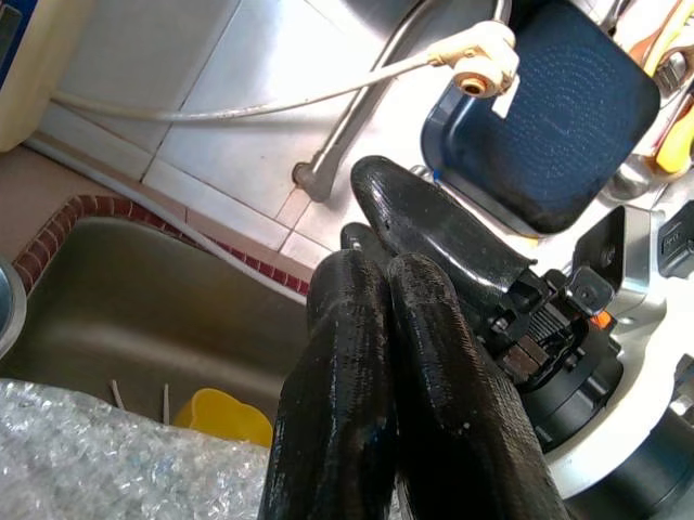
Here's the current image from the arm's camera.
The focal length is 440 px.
Q1. Please determine whether point (658, 491) is closer to the camera than point (445, 361). Answer yes or no.
A1. No

Q2. For my depth test, please say which of point (491, 339) and point (393, 372) is the farther object. Tell me briefly.
A2. Looks like point (491, 339).

Q3. What distance separates point (658, 491) from point (393, 372)? No need to be exact. Tell me briefly.
A3. I'd say 9 centimeters.

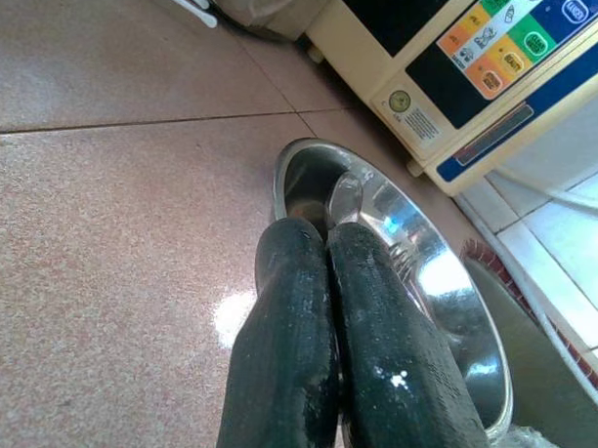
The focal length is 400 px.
Q4. Please determine whether point (227, 274) is closer to the camera than point (41, 150). Answer yes or no.
A4. No

Q5. For my depth test, please say which of point (142, 213) and point (572, 280) is the farther object. Tell me briefly.
A5. Looks like point (572, 280).

Q6. What distance separates point (41, 150) from point (350, 14)? No need to be exact. Tell me briefly.
A6. I'd say 30 centimeters.

